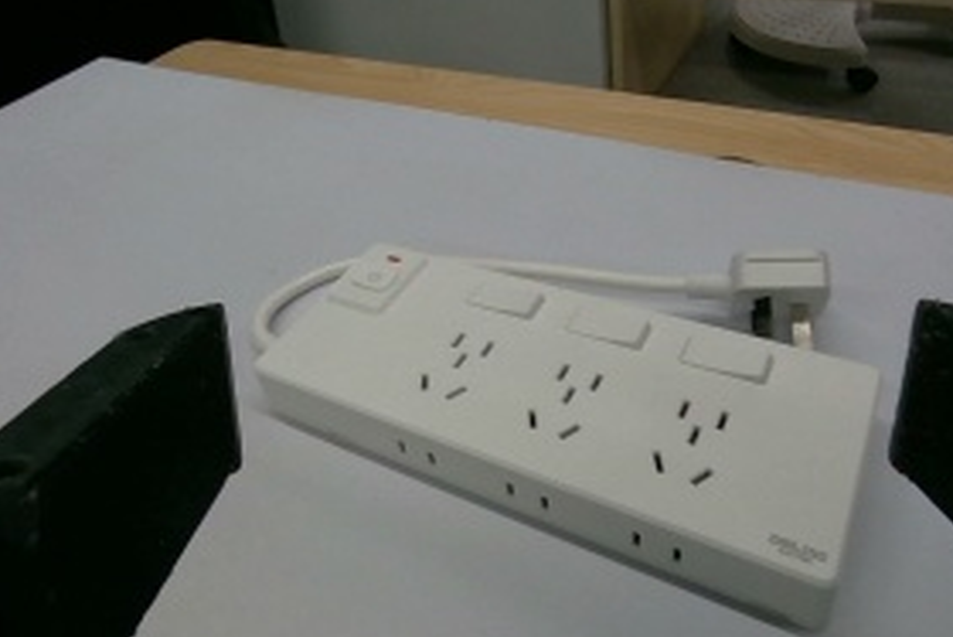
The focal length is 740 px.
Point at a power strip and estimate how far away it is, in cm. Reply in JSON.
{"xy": [648, 427], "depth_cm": 24.0}
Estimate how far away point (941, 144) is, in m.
0.426
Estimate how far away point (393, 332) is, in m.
0.290
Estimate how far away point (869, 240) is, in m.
0.339
